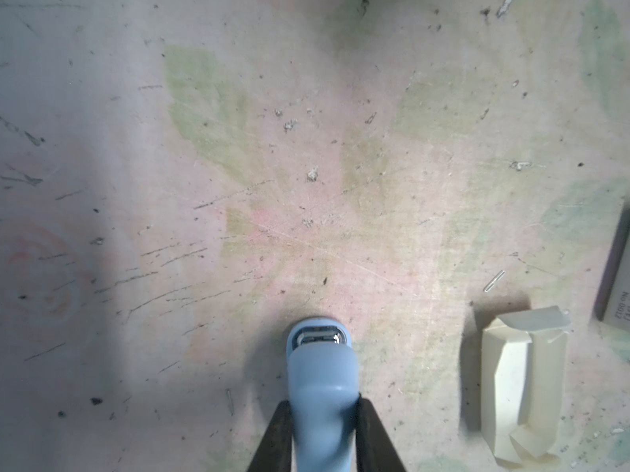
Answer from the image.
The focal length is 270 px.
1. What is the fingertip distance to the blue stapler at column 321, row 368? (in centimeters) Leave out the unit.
1.6
